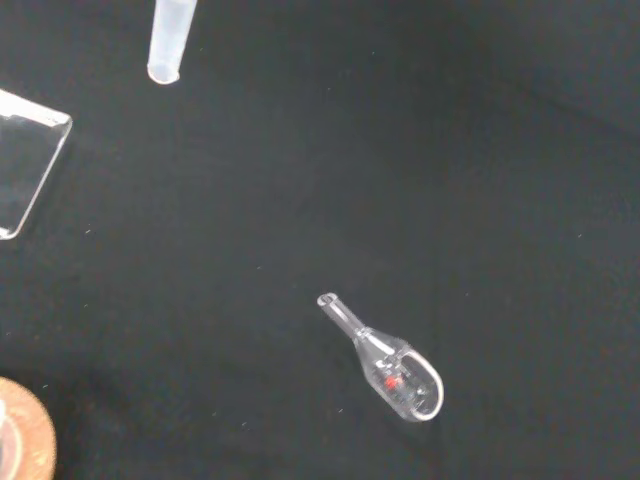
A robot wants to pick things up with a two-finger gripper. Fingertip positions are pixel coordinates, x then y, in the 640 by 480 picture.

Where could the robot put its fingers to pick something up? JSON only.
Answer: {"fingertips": [[349, 388], [399, 329]]}

